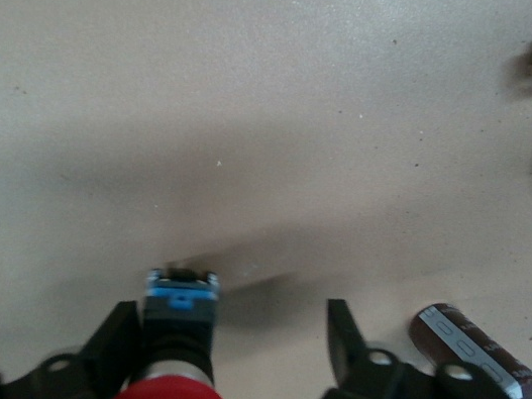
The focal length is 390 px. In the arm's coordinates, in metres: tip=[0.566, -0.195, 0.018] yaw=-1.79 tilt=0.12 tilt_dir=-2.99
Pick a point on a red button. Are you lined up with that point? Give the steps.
Red button: pixel (173, 366)
Spot straight below the gripper: (234, 284)
Offset right in the image ≈ -0.019 m
Offset up in the image ≈ 0.003 m
Image right, in the arm's axes = (cos(yaw), sin(yaw)) = (cos(-1.79), sin(-1.79)) = (-0.217, -0.976)
Image up, in the arm's axes = (-sin(yaw), cos(yaw)) = (0.976, -0.217)
Move = offset right * image right + offset up * image up = -0.019 * (-0.217, -0.976) + 0.003 * (0.976, -0.217) = (0.007, 0.018) m
Goal = tip + move = (0.566, -0.195) + (0.007, 0.018) = (0.573, -0.177) m
Length of the move = sqrt(0.007^2 + 0.018^2) = 0.019 m
Lined up (within 0.02 m)? 0.019 < 0.02, so yes
